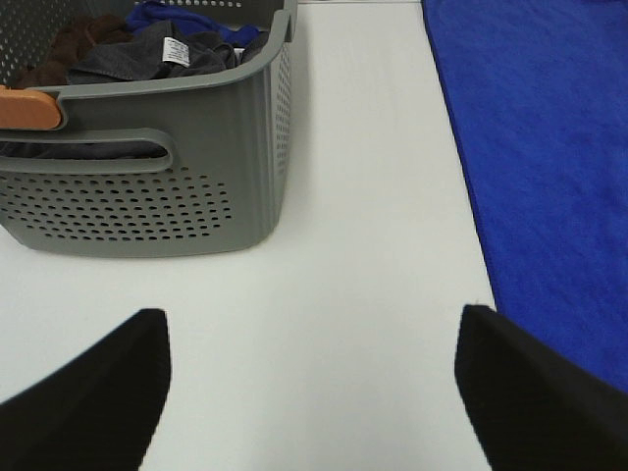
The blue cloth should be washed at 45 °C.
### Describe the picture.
A plastic basket holding dark clothes sits on a white surface, with a blue cloth spread out on the right and dark gripper fingers at the bottom.

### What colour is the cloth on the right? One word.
Blue

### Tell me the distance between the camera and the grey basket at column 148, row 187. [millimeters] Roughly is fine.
330 millimetres

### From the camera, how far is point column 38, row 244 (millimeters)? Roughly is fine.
402 millimetres

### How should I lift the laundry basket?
Grip it firmly by its handles and keep it level so the clothes don't spill out.

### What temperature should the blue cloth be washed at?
The blue cloth should be washed at 45 °C.

